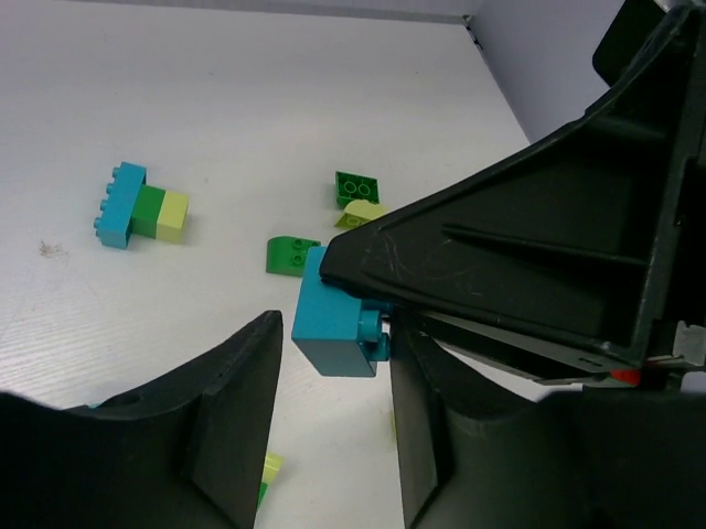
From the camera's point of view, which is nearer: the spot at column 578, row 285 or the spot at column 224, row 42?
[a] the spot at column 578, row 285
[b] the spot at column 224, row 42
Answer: [a]
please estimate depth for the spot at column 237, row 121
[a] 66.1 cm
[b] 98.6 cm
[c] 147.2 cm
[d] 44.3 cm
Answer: [d]
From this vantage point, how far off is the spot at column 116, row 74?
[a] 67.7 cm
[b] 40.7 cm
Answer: [b]
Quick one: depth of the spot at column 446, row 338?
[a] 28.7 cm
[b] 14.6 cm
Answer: [b]
